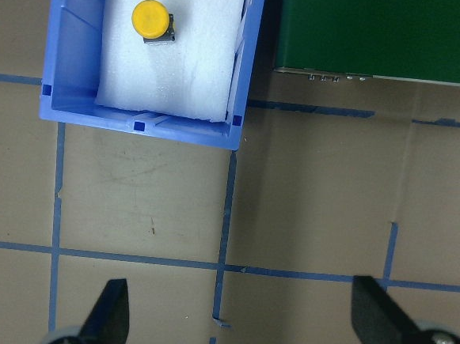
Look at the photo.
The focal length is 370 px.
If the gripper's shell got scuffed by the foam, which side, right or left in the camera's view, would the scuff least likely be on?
right
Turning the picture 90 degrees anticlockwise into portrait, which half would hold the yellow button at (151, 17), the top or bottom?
bottom
